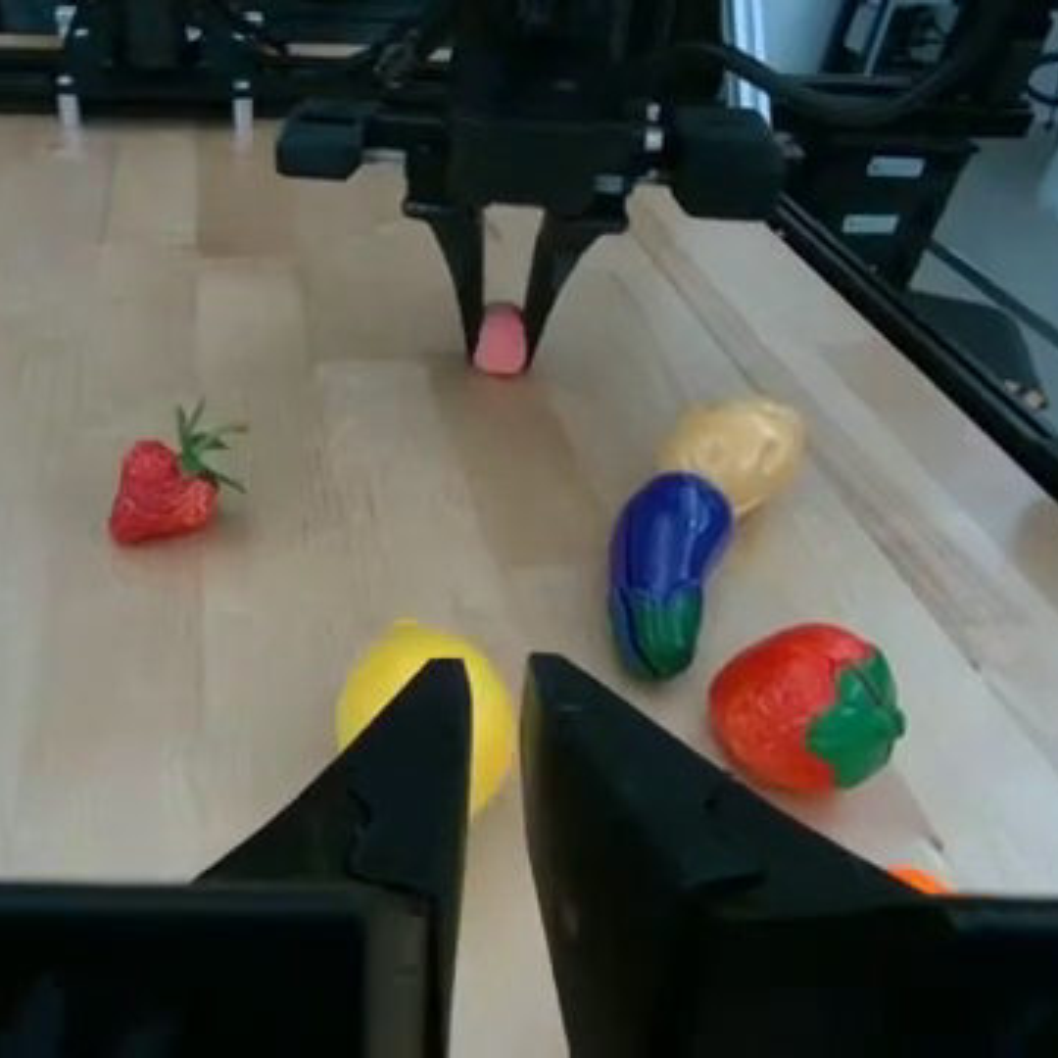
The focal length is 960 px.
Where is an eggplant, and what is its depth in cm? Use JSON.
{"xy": [671, 533], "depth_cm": 28.8}
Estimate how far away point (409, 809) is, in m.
0.069
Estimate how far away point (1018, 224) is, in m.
2.765
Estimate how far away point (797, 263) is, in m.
0.518
